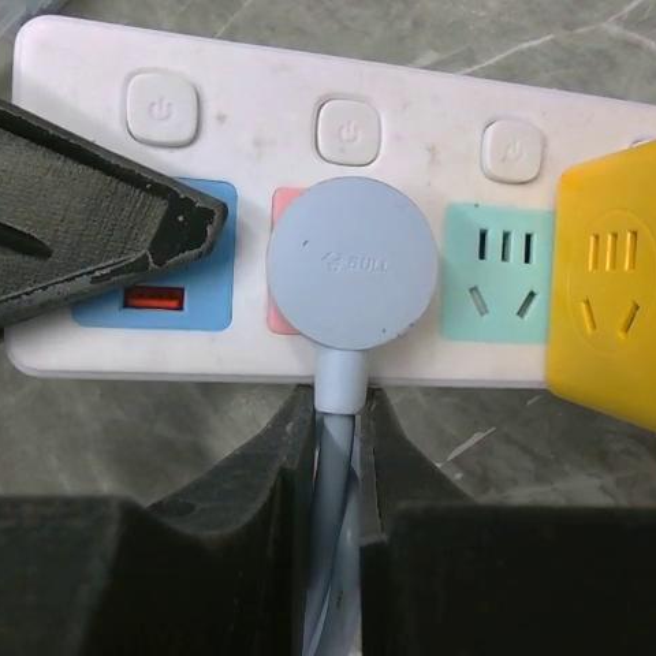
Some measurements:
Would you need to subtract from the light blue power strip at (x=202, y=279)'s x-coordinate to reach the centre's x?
No

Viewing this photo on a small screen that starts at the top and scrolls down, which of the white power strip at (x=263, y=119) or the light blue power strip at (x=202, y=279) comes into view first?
The white power strip

